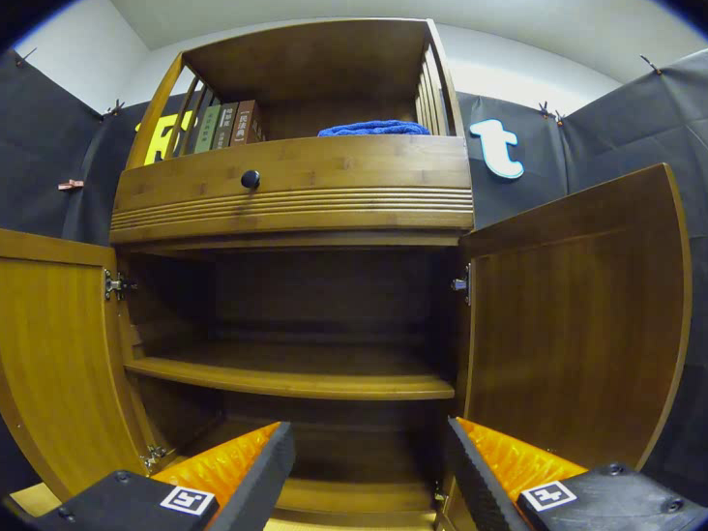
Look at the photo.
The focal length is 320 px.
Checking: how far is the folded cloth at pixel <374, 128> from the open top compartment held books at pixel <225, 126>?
40.1 cm
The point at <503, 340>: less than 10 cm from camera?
No
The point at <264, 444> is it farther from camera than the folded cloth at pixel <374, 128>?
No
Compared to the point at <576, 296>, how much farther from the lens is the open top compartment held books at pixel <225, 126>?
47.5 cm
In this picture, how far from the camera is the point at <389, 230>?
38.3 cm
